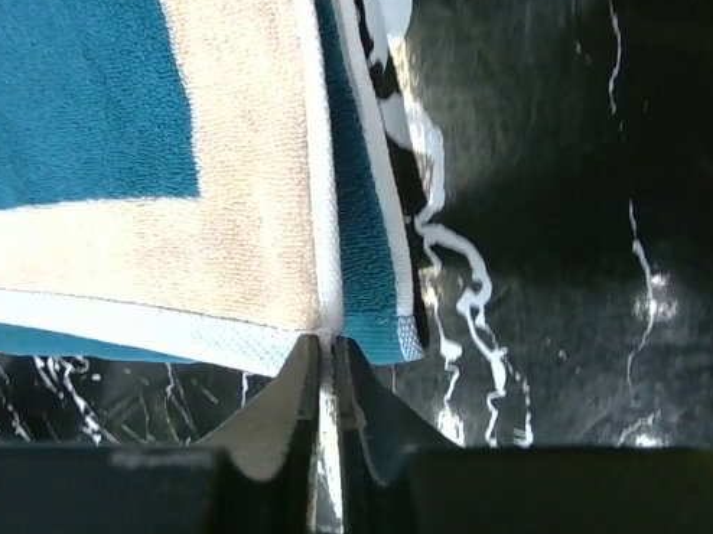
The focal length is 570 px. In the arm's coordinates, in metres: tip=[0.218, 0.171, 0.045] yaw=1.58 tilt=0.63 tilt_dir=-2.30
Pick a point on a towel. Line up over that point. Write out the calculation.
Towel: at (84, 97)
Going straight down, the gripper lands at: (366, 310)
Gap right in the image ≈ -0.107 m
Gap up in the image ≈ 0.054 m
Image right, in the arm's axes = (cos(yaw), sin(yaw)) = (cos(1.58), sin(1.58)) = (-0.009, 1.000)
Image up, in the arm's axes = (-sin(yaw), cos(yaw)) = (-1.000, -0.009)
Move = gap right × image right + gap up × image up = -0.107 × (-0.009, 1.000) + 0.054 × (-1.000, -0.009) = (-0.053, -0.107) m
New position = tip + move = (0.218, 0.171) + (-0.053, -0.107) = (0.165, 0.064) m
Distance to move = √((-0.053)² + (-0.107)²) = 0.119 m
Lined up before moving (within 0.02 m)? 0.119 ≥ 0.02, so no
